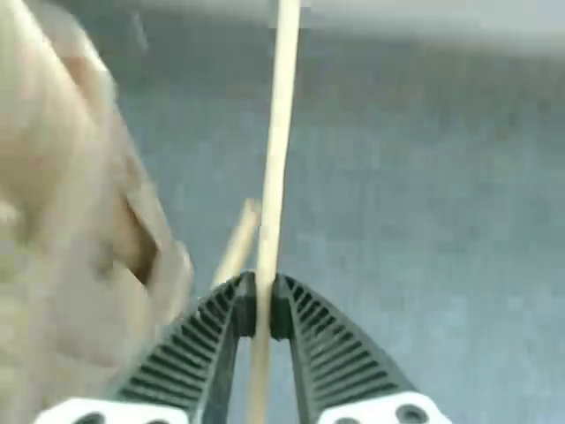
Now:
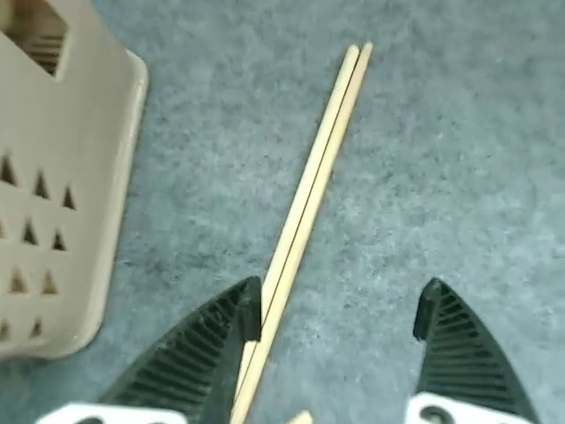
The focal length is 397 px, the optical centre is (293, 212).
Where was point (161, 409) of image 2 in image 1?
on the gripper
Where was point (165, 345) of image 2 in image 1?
on the gripper
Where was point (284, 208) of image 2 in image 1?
hidden
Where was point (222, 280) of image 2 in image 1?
hidden
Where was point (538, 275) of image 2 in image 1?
hidden
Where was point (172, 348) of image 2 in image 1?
on the gripper
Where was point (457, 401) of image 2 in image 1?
on the gripper
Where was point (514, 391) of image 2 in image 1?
on the gripper
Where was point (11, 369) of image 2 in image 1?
out of view
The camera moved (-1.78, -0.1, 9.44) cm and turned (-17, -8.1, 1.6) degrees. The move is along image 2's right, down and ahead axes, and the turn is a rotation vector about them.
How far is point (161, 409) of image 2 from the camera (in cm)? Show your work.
Same point in image 1: it moves with the camera, so can't triangulate
Estimated depth ≈ 7.7 cm
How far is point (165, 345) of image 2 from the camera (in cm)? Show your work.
Same point in image 1: it moves with the camera, so can't triangulate
Estimated depth ≈ 9.3 cm
